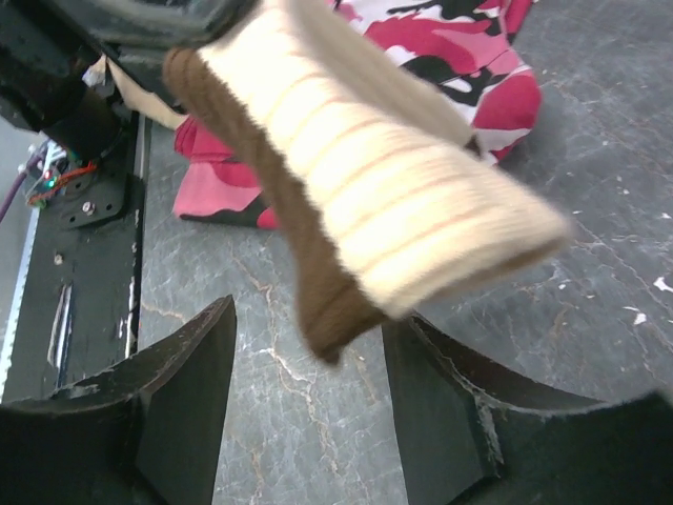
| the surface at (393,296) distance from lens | 6.7 cm |
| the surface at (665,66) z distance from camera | 33.4 cm |
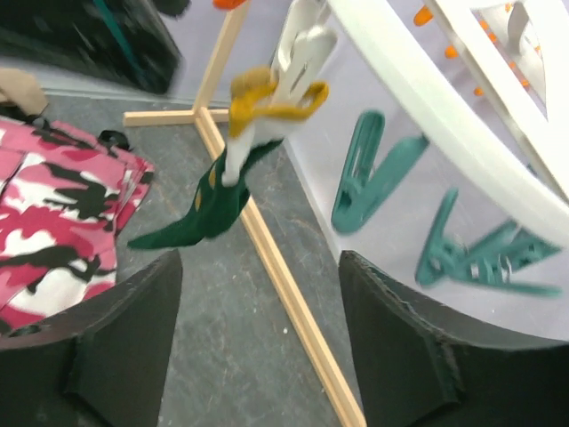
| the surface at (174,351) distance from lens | 48.7 cm |
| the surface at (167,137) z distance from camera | 67.2 cm |
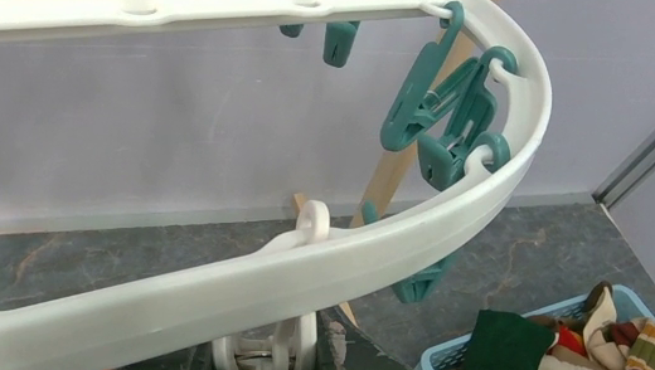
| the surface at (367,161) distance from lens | 71.0 cm |
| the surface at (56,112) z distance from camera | 53.0 cm |
